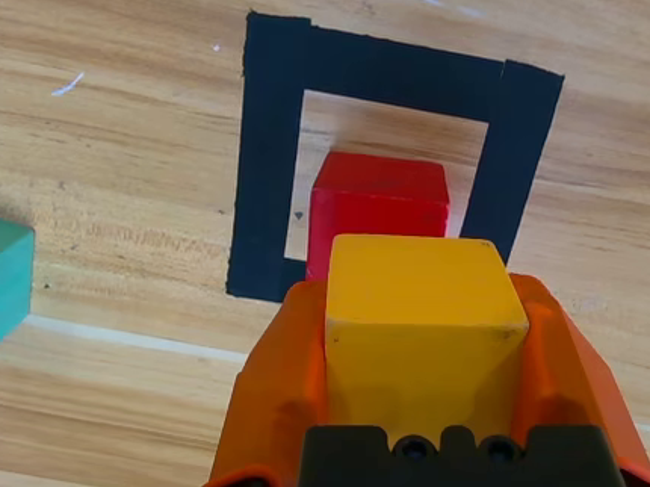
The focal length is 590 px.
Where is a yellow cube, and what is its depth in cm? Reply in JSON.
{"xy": [425, 312], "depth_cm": 11.7}
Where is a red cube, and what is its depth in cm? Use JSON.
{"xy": [365, 194], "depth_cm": 16.9}
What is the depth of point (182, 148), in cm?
20.6
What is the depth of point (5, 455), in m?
0.27
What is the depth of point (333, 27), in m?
0.19
